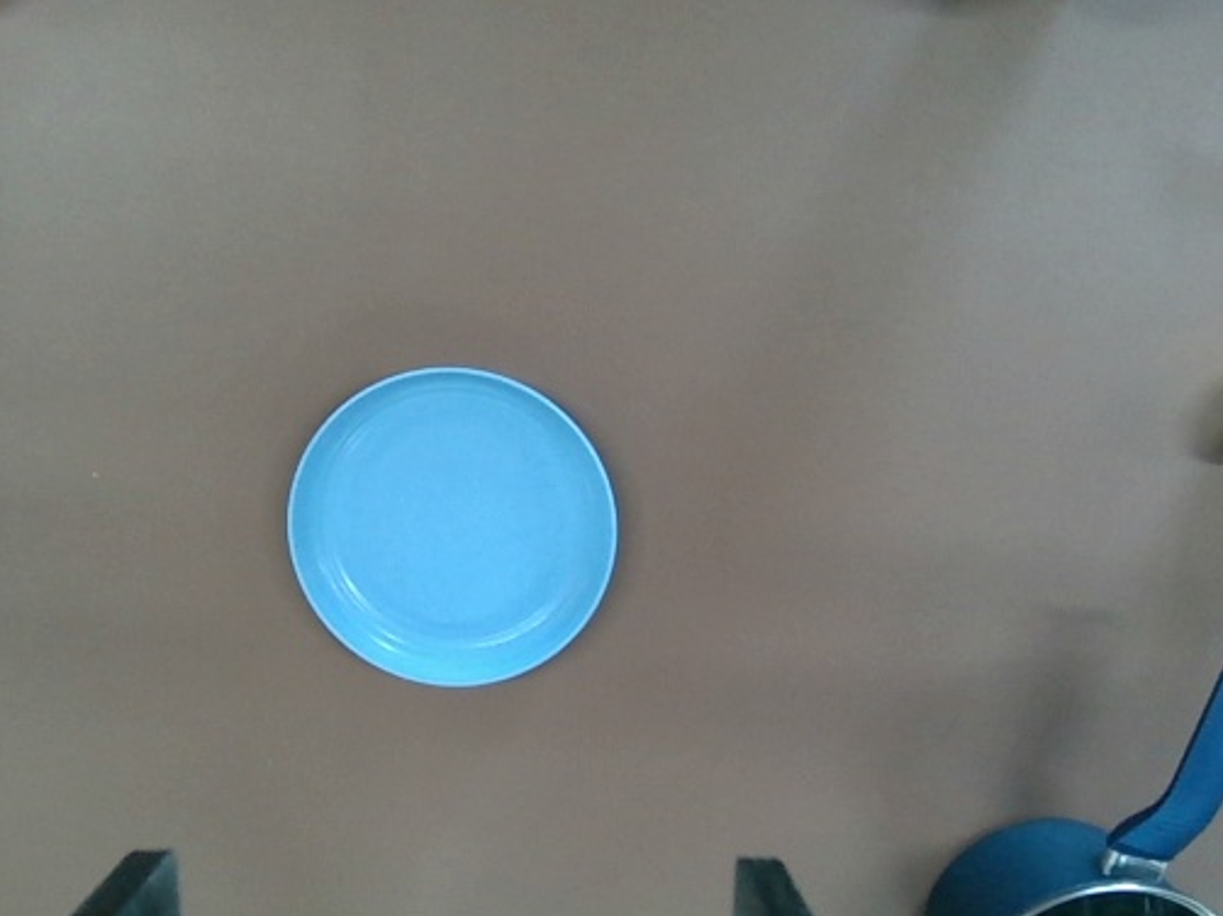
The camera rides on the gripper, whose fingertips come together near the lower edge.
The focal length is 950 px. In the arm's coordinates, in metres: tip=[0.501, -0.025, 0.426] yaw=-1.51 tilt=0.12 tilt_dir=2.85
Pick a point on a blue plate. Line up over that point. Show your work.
Blue plate: at (454, 527)
Going straight down, the gripper lands at: (531, 475)
Offset right in the picture ≈ -0.049 m
Offset up in the picture ≈ -0.033 m
Picture right, in the arm's axes = (cos(yaw), sin(yaw)) = (cos(-1.51), sin(-1.51)) = (0.061, -0.998)
Picture up, in the arm's axes = (-sin(yaw), cos(yaw)) = (0.998, 0.061)
Move = offset right × picture right + offset up × picture up = -0.049 × (0.061, -0.998) + (-0.033) × (0.998, 0.061) = (-0.036, 0.047) m
New position = tip + move = (0.501, -0.025) + (-0.036, 0.047) = (0.465, 0.022) m
Distance to move = √((-0.036)² + 0.047²) = 0.059 m
Lined up to begin with (within 0.02 m)? 0.059 ≥ 0.02, so no
